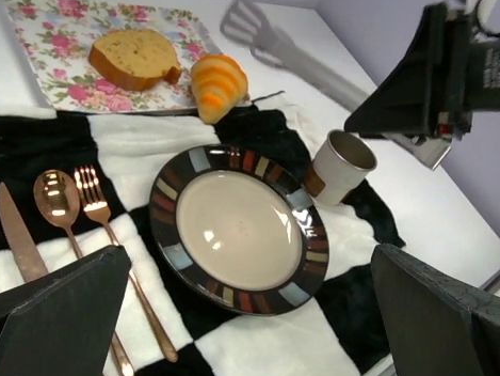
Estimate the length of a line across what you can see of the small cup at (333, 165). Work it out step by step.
Real span ≈ 6.9 cm
Edges: (318, 150), (355, 187)
Apparent span = √((355 - 318)² + (187 - 150)²) = 52 px
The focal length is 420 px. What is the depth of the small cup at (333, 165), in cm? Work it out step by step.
Depth = focal length · real span / apparent span = 420 · 6.9 / 52 = 55.7 cm
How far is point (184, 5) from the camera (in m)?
0.725
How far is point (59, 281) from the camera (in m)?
0.104
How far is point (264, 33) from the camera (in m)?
0.800
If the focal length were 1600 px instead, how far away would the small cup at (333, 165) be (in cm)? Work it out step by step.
Depth = focal length · real span / apparent span = 1600 · 6.9 / 52 = 212.3 cm
